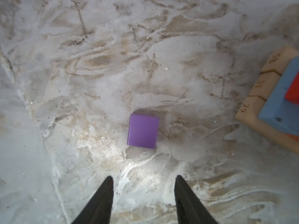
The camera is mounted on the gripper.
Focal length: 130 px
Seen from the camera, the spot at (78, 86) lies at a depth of 0.14 m.
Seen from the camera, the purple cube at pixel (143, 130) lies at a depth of 0.13 m.
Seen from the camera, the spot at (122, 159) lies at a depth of 0.14 m.
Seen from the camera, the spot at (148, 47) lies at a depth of 0.13 m.
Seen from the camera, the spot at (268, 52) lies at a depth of 0.14 m.
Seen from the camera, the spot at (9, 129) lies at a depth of 0.14 m.
